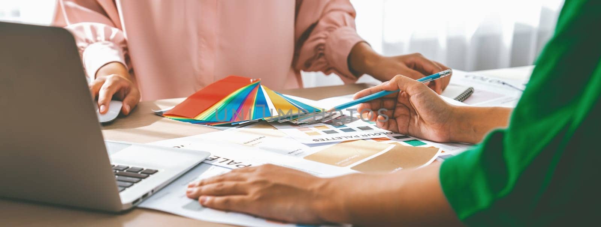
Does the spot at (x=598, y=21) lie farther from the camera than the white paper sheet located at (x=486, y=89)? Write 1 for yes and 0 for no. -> 0
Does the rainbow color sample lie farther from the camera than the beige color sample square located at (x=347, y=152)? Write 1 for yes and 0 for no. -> 1
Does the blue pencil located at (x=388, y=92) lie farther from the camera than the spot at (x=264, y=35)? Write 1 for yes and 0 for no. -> 0
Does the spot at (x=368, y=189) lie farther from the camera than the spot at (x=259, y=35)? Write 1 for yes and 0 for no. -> 0
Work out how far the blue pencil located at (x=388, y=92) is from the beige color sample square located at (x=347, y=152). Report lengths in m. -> About 0.181 m apart.
